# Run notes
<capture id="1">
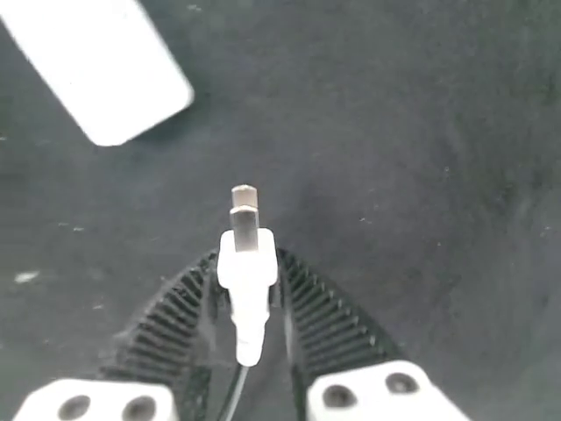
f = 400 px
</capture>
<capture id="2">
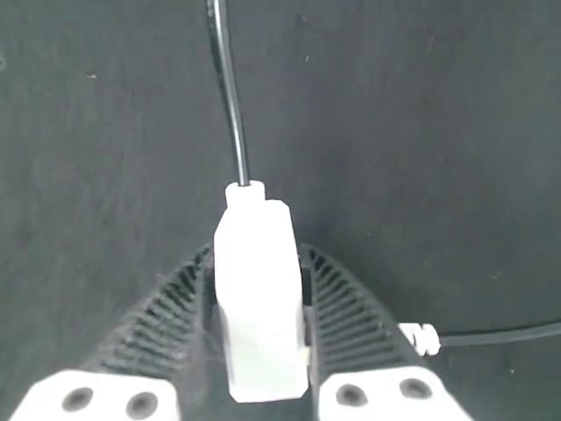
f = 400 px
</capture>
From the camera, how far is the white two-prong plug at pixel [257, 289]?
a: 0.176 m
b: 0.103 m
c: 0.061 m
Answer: b
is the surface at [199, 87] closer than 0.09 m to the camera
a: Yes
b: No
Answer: b
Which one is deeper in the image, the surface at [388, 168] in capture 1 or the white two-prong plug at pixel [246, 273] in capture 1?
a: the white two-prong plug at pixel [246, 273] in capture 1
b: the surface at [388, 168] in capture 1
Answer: b
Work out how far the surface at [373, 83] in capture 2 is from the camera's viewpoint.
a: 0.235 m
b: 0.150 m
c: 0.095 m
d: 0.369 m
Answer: b
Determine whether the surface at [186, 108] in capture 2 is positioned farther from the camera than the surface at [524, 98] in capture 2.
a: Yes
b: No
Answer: b
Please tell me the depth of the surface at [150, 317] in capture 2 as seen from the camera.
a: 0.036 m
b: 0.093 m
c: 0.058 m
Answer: b
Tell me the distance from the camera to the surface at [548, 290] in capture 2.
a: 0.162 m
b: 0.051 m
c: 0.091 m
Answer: a
